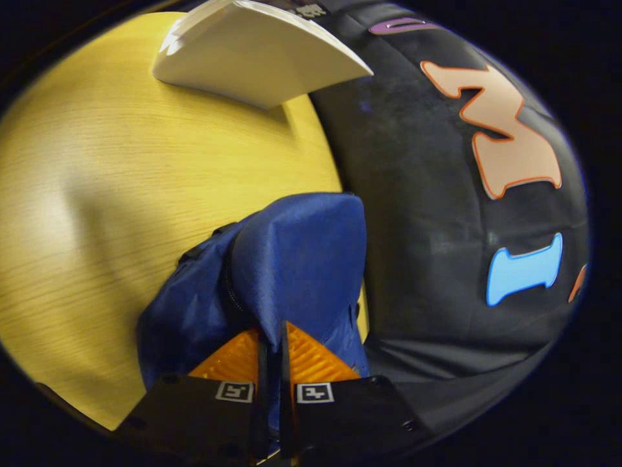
closer: the spot at pixel (286, 86) or the spot at pixel (415, 340): The spot at pixel (286, 86)
the spot at pixel (347, 131) distance from viewpoint: 45.3 cm
far object the spot at pixel (175, 313) vs the spot at pixel (377, 136): The spot at pixel (377, 136)
d(the spot at pixel (347, 131), the spot at pixel (415, 340)): 66.5 cm
distance camera to the spot at pixel (236, 207): 18.8 cm
the spot at pixel (236, 207) ↔ the spot at pixel (286, 86) distance: 20.9 cm
